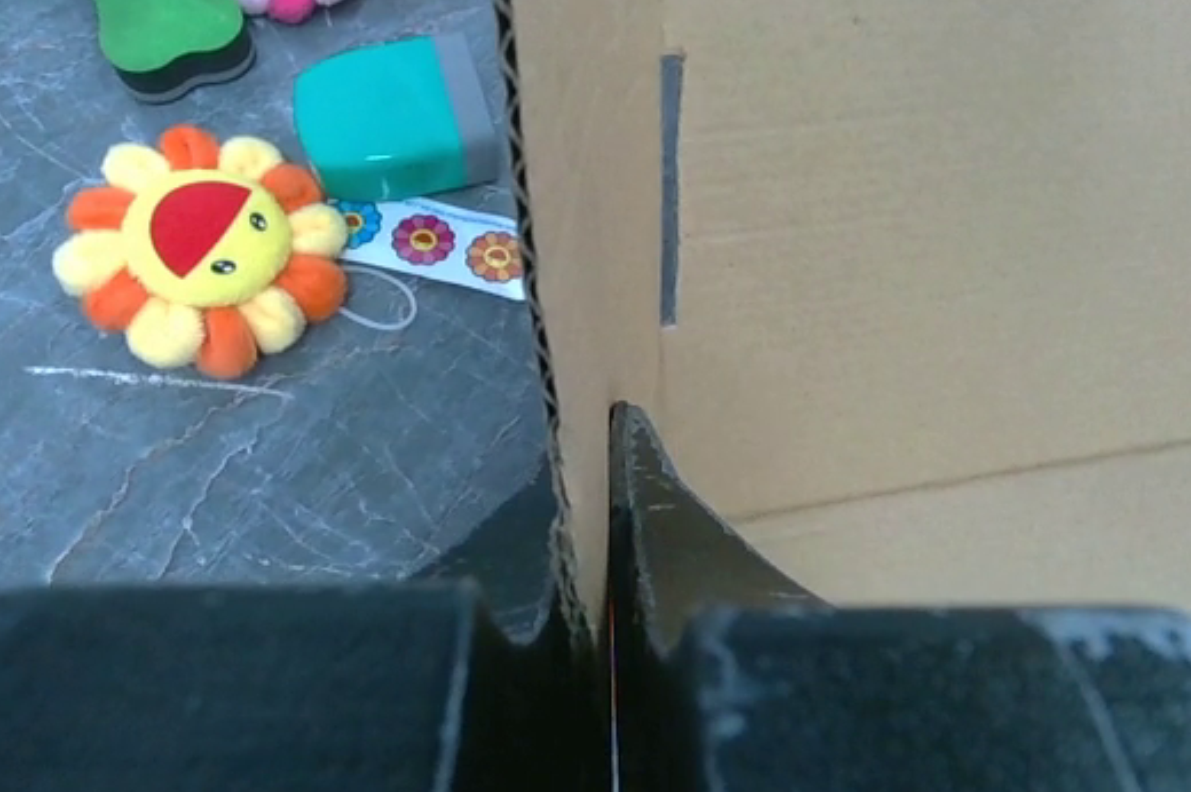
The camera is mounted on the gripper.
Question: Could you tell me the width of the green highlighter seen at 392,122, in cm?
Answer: ~5.1 centimetres

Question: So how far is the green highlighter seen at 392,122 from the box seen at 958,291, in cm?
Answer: ~15.4 centimetres

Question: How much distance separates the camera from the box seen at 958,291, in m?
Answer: ~0.207 metres

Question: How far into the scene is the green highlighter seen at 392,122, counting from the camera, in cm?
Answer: ~24.7 centimetres

